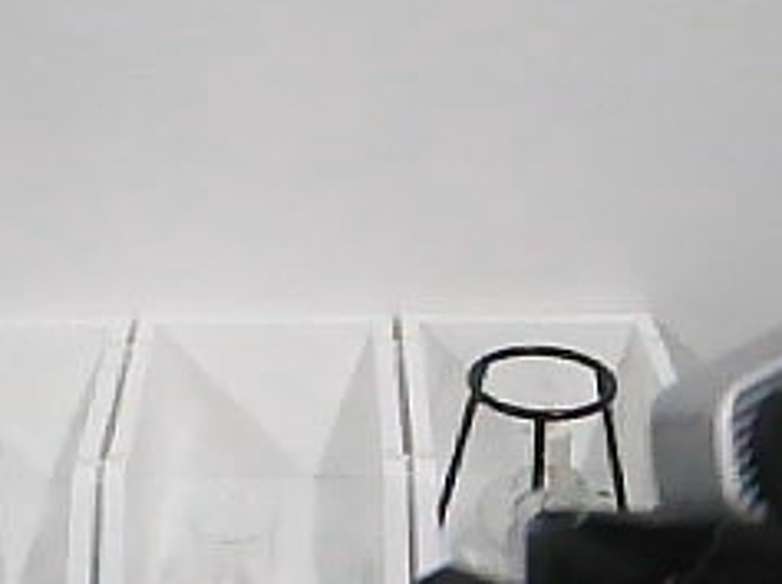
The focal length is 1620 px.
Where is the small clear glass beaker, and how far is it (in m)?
(232, 562), 0.926 m
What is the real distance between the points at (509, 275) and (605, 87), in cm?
12.8
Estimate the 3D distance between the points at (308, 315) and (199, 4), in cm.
19.7
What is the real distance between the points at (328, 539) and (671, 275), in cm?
26.1
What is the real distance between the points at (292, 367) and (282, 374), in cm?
0.7
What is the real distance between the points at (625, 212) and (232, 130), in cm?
23.8
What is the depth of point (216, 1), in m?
0.910
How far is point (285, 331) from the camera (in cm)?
98.6
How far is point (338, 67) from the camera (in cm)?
93.0
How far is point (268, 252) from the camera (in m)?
0.973
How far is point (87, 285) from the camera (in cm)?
97.5
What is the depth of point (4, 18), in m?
0.909
